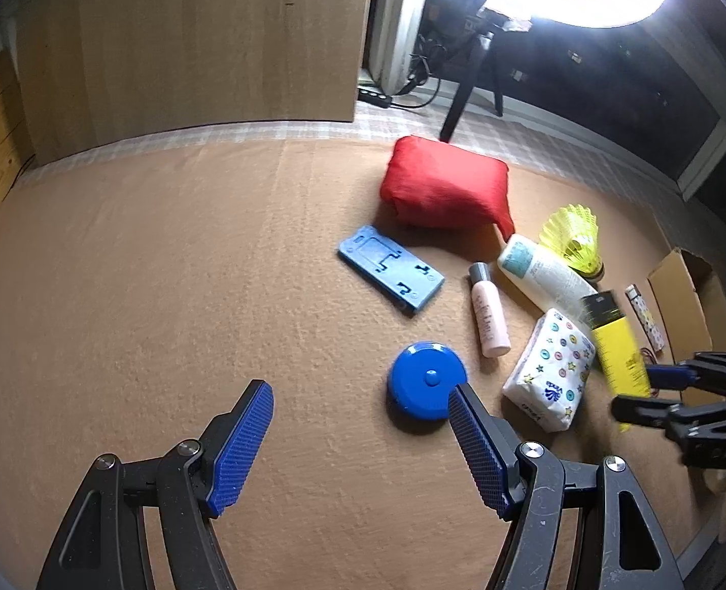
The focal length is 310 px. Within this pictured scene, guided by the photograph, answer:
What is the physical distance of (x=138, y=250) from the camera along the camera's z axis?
0.214 m

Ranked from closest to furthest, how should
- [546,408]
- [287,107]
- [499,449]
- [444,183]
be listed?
[499,449]
[546,408]
[444,183]
[287,107]

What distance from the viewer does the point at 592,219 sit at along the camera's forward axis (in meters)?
0.210

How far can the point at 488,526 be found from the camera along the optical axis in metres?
0.144

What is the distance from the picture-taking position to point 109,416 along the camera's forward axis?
0.147 m

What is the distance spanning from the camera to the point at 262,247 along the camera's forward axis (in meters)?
0.228

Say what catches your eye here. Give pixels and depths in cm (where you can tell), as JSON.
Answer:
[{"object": "blue disc", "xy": [424, 377], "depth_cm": 17.8}, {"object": "wooden board", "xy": [197, 41]}]

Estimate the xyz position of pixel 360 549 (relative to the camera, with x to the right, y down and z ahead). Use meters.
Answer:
(-0.001, 0.145, 0.134)

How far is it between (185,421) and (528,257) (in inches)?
10.65

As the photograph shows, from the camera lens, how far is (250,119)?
0.321 meters

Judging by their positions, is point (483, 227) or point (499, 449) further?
point (483, 227)

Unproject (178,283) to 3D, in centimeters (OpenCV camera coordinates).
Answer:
(-13.9, -0.9, 20.4)

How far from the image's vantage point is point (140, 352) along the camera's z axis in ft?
0.571

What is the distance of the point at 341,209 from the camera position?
25.6cm

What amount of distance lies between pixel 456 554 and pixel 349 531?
70 mm

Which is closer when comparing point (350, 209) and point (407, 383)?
point (407, 383)

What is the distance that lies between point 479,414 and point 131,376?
21.1 cm

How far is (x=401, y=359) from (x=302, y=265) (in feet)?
0.326
